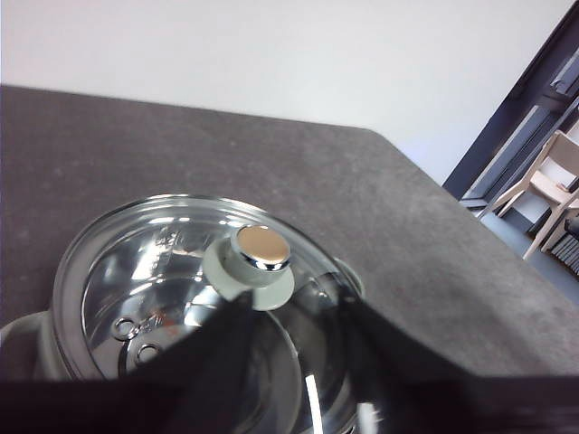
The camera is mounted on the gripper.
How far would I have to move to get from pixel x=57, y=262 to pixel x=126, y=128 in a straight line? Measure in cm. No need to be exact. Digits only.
32
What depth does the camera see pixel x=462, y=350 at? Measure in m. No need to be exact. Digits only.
0.60
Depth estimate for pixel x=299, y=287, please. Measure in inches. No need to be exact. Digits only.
16
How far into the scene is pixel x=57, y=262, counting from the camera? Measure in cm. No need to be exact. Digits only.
44
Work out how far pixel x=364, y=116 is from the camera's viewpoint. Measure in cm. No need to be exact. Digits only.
115
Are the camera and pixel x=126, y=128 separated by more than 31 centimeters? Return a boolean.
true
